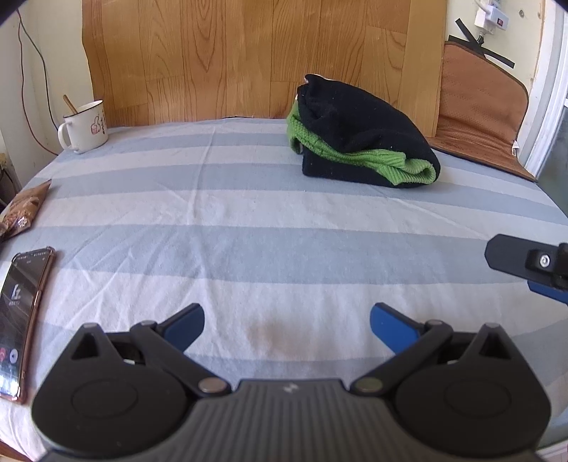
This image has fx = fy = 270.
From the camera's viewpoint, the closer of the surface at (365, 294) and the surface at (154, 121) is the surface at (365, 294).
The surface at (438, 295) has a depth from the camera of 19.7 centimetres.
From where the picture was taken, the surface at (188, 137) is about 39.6 centimetres away.
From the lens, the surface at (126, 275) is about 19.3 centimetres away.
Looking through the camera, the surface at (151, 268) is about 20.1 centimetres away.
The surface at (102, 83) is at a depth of 38.8 centimetres.
